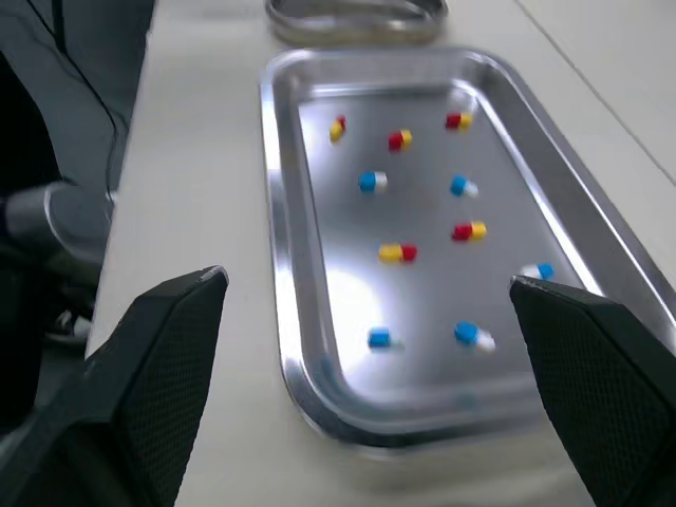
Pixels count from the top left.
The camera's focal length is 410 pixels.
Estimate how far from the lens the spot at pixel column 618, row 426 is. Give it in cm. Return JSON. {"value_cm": 6.4}
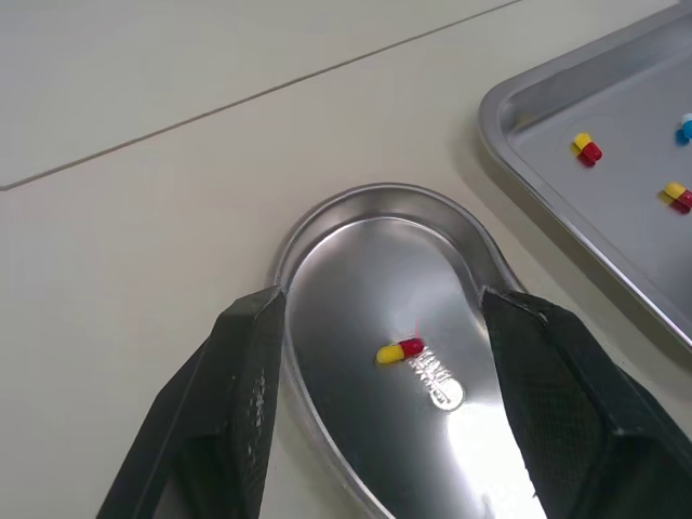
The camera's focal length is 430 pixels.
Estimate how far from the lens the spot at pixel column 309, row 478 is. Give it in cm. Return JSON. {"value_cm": 16.1}
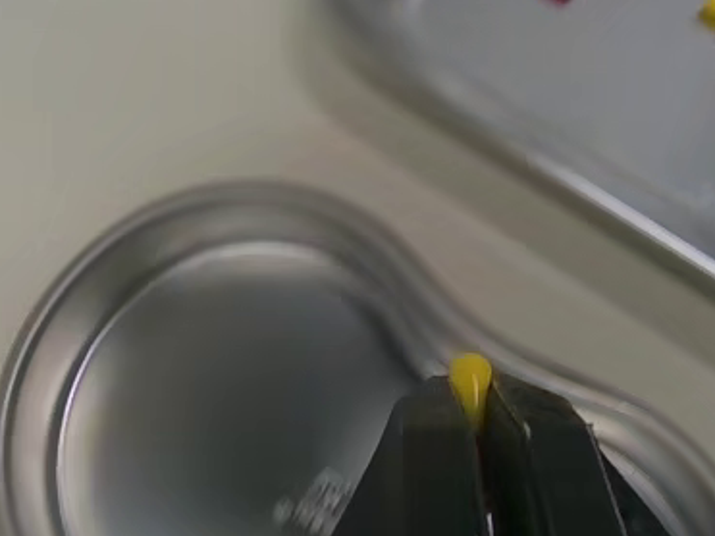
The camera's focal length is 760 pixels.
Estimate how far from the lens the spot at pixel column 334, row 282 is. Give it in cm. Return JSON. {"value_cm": 18.8}
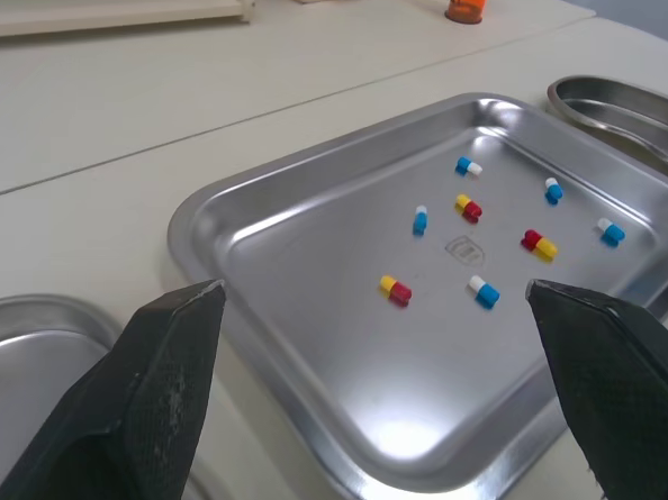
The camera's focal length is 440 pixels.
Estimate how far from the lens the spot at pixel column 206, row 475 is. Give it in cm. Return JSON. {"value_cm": 16.6}
